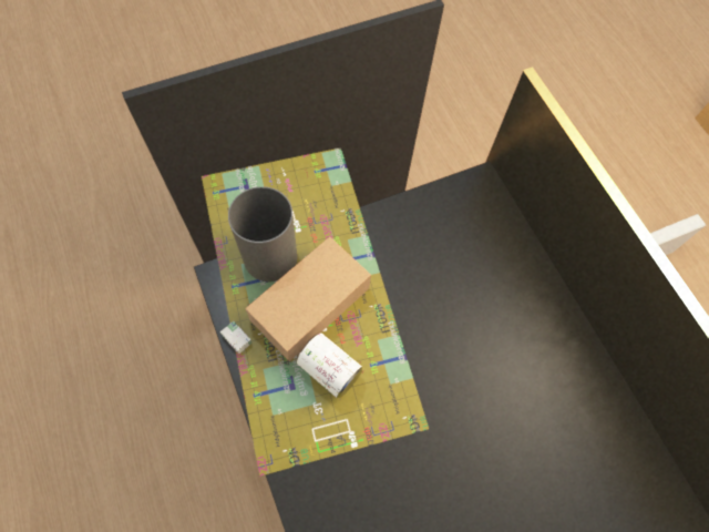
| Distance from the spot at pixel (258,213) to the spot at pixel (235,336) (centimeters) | 25.0 |
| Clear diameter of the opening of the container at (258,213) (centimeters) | 11.4 |
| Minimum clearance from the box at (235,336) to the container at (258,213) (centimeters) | 10.6 |
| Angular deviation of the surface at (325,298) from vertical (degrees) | 90 |
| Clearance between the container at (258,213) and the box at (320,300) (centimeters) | 2.1 |
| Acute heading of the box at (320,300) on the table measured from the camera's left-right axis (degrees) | 45 |
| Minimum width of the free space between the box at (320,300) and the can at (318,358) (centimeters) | 0.9 |
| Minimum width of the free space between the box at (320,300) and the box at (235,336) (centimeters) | 2.7 |
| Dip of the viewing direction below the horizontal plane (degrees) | 66 |
